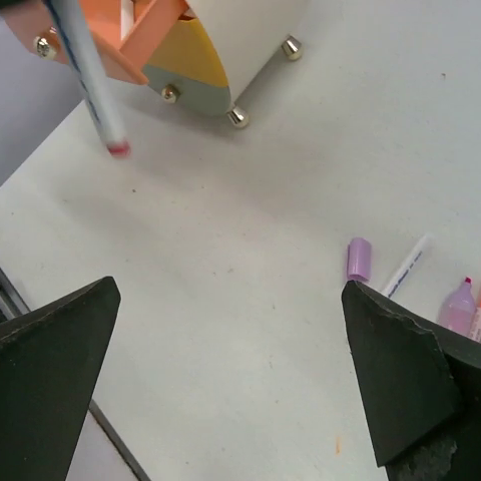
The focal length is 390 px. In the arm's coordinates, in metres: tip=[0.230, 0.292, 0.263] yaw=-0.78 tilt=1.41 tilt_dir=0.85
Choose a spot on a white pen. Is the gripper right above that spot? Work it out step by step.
White pen: pixel (79, 44)
Where the gripper would land: (333, 390)
Error right in the image ≈ -0.036 m
Error up in the image ≈ 0.078 m
Image right, in the arm's axes = (cos(yaw), sin(yaw)) = (cos(-0.78), sin(-0.78)) = (0.711, -0.703)
Image up, in the arm's axes = (-sin(yaw), cos(yaw)) = (0.703, 0.711)
Move = error right · image right + error up · image up = -0.036 · (0.711, -0.703) + 0.078 · (0.703, 0.711) = (0.029, 0.081) m
Goal = tip + move = (0.230, 0.292) + (0.029, 0.081) = (0.259, 0.373) m
Distance to move = √(0.029² + 0.081²) = 0.086 m
Lined up (within 0.02 m)? 0.086 ≥ 0.02, so no
